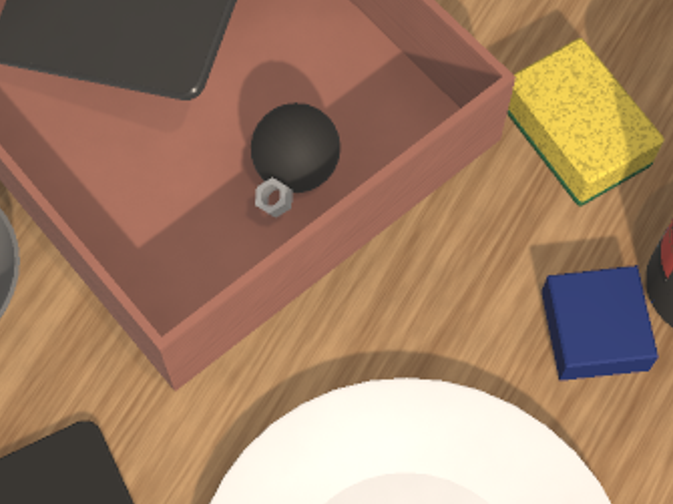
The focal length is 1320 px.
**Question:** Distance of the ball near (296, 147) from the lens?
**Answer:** 78.4 centimetres

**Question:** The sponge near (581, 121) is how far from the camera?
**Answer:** 81.3 centimetres

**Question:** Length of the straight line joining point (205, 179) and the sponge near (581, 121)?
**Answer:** 23.2 centimetres

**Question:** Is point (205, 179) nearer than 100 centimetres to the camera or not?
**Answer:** Yes

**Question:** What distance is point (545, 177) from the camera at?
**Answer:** 83.7 centimetres

